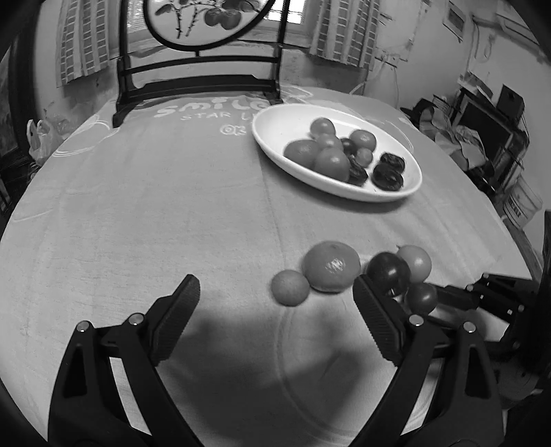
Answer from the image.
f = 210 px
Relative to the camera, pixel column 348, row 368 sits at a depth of 113 mm.
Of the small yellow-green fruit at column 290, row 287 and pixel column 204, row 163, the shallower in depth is the small yellow-green fruit at column 290, row 287.
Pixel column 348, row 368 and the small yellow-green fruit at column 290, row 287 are 75 mm apart.
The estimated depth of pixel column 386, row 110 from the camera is 497 mm.
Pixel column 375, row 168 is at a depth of 241 mm.
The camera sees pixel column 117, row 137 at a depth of 263 mm.
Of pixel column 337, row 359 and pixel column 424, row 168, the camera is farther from pixel column 424, row 168.
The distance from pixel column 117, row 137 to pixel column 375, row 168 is 398 mm.
